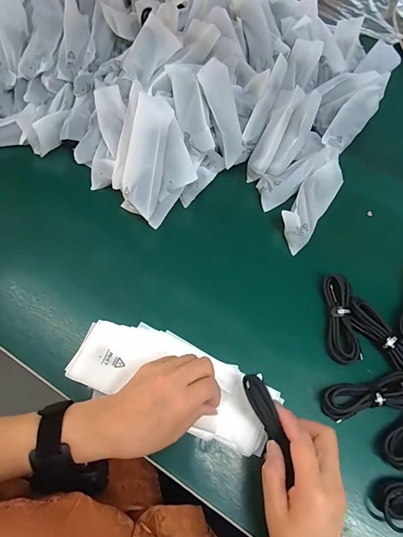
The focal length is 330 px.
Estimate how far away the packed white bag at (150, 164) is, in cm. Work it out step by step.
Opposite edges: (157, 97), (135, 213)
True span ≈ 15.3 cm
Span in the image = √((157 - 135)² + (213 - 97)²) = 118 px
Depth = focal length × true span / span in the image = 330 × 15.3 / 118 = 42.8 cm
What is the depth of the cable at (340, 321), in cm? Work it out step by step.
Opposite edges: (331, 274), (346, 364)
True span ≈ 11.5 cm
Span in the image = √((346 - 331)² + (364 - 274)²) = 91 px
Depth = focal length × true span / span in the image = 330 × 11.5 / 91 = 41.7 cm
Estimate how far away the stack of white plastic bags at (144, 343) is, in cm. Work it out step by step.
Opposite edges: (67, 363), (265, 440)
True span ≈ 24.3 cm
Span in the image = √((265 - 67)² + (440 - 363)²) = 212 px
Depth = focal length × true span / span in the image = 330 × 24.3 / 212 = 37.8 cm
